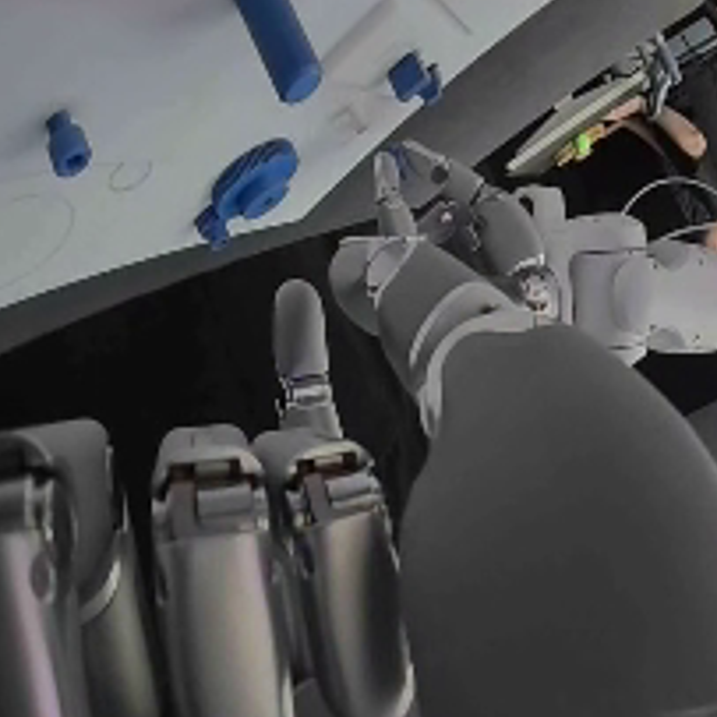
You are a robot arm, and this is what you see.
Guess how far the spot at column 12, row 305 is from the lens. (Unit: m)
0.239 meters
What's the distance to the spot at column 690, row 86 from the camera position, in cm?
133.8 centimeters
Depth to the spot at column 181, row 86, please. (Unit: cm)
17.4 centimeters
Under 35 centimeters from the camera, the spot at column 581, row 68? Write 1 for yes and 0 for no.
0
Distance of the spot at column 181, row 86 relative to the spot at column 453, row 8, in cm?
16.7 centimeters
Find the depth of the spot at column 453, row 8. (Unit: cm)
25.0 centimeters
